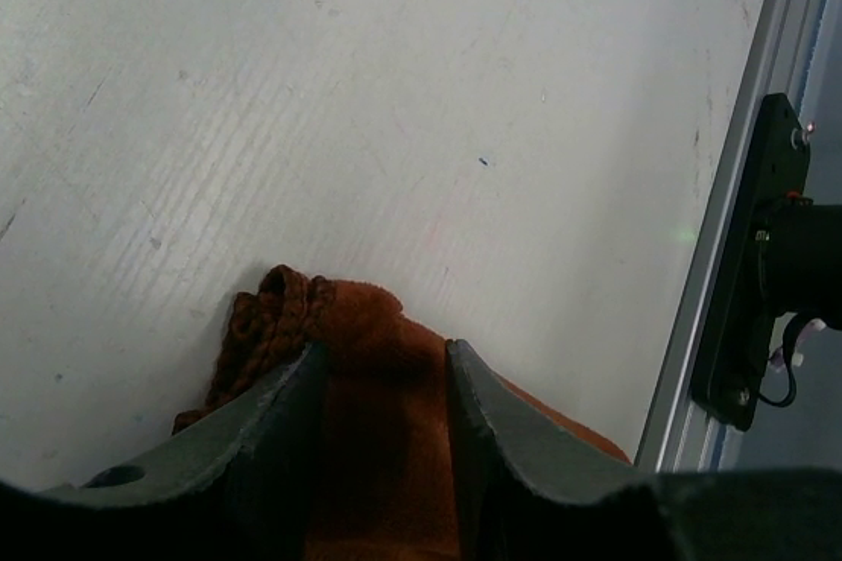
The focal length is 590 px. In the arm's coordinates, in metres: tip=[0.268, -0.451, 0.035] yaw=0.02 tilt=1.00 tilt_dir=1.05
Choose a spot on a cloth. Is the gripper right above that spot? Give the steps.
Cloth: at (382, 535)
Going straight down, the gripper lands at: (360, 339)
Error right in the picture: about 0.006 m
Error up in the picture: about -0.054 m
Picture right, in the arm's axes = (cos(yaw), sin(yaw)) = (cos(0.02), sin(0.02)) = (1.000, 0.020)
Picture up, in the arm's axes = (-sin(yaw), cos(yaw)) = (-0.020, 1.000)
Move = error right * picture right + error up * picture up = 0.006 * (1.000, 0.020) + (-0.054) * (-0.020, 1.000) = (0.007, -0.054) m
New position = tip + move = (0.268, -0.451) + (0.007, -0.054) = (0.275, -0.505) m
Distance to move = sqrt(0.007^2 + (-0.054)^2) = 0.054 m
Lined up (within 0.02 m)? 0.054 >= 0.02, so no
